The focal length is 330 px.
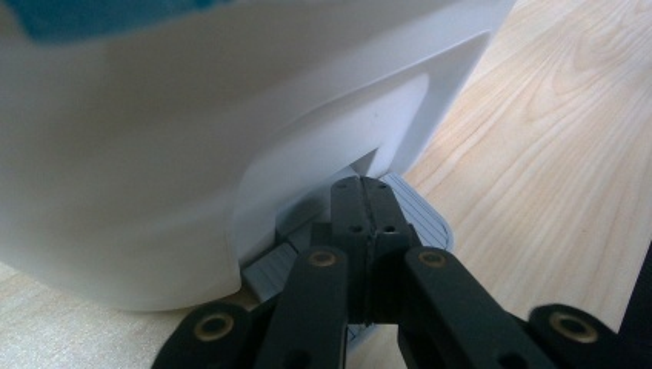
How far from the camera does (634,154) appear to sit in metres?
0.18

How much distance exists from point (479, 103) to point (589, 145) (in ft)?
0.20

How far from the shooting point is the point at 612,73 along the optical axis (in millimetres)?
227

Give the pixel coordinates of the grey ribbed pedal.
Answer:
(422,223)

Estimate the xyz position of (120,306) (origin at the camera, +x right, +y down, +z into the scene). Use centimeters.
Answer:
(-6.0, 3.6, 9.7)

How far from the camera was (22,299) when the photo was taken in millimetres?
101

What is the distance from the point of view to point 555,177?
0.16 meters

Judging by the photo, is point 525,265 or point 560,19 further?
point 560,19

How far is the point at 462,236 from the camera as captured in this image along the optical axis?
5.26 inches

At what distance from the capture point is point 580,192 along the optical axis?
0.16m

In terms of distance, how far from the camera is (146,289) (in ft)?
0.29

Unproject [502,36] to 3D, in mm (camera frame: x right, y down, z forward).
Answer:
(125, -106, 237)

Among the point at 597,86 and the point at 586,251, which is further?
the point at 597,86

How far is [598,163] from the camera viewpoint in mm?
170

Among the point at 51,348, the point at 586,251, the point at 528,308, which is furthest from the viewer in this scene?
the point at 586,251

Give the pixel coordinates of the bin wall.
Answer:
(191, 154)

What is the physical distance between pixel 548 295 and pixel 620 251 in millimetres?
46

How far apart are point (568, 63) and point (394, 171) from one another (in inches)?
7.30

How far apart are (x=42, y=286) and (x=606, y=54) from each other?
0.35 metres
